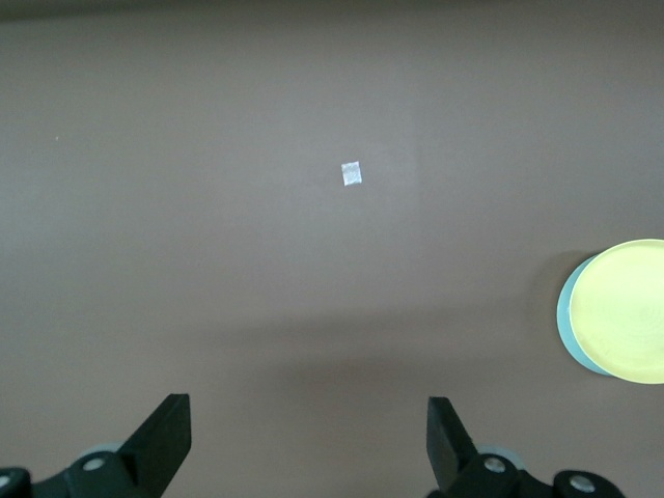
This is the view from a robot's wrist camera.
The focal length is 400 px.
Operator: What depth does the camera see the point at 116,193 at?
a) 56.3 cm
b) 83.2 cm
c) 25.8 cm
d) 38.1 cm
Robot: a
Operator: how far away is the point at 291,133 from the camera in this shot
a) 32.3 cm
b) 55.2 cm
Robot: b
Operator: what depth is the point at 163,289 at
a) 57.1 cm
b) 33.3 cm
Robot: a
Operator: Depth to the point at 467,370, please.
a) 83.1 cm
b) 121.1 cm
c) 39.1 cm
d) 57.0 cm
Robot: d
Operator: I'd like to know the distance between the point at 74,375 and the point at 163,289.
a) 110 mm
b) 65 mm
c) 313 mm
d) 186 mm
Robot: d
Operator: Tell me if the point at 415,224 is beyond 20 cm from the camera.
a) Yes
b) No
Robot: a
